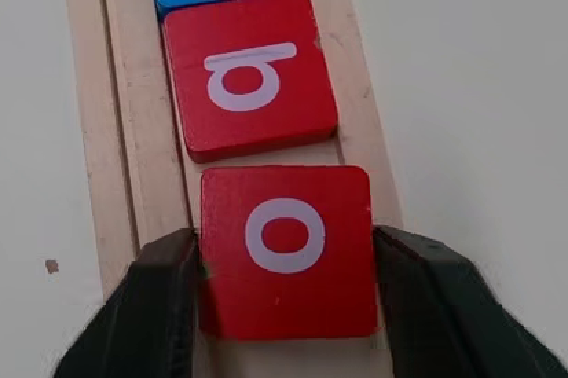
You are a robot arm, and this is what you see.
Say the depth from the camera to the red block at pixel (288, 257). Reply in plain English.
Depth: 9.2 centimetres.
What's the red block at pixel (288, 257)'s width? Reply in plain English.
Around 2.9 centimetres across.
